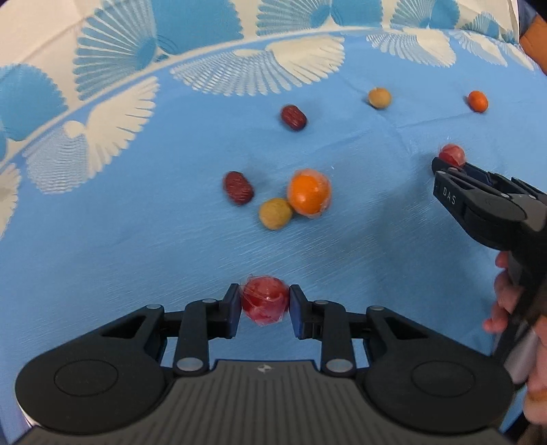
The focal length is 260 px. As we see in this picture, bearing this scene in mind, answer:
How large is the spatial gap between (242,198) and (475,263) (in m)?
0.228

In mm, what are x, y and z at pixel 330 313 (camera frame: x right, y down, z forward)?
(25, 33, 92)

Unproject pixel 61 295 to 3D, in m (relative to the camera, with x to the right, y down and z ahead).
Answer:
(-0.229, 0.076, 0.208)

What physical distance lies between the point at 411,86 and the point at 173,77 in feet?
1.161

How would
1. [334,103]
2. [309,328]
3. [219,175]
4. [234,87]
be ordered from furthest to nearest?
1. [234,87]
2. [334,103]
3. [219,175]
4. [309,328]

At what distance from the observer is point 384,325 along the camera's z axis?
0.258ft

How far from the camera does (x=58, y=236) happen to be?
0.239m

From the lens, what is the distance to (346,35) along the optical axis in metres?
0.344

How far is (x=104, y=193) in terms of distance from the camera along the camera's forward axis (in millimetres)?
254

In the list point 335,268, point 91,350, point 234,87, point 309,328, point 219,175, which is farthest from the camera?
point 234,87

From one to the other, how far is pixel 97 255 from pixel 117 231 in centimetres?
3.5

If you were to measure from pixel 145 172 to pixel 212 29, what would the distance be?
0.844ft

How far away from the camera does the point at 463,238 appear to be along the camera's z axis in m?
0.190

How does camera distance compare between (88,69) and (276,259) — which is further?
(88,69)

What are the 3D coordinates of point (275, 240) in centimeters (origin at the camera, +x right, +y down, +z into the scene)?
(0.7, 1.0, 21.2)

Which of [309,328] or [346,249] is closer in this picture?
[309,328]

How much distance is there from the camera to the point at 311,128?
0.844 ft

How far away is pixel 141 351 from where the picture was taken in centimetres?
6.1

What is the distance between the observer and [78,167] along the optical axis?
0.278 metres

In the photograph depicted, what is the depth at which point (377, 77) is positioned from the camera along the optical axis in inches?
11.37

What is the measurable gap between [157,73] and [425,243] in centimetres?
42.2

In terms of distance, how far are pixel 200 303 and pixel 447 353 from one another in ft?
0.302

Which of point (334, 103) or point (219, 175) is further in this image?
point (334, 103)
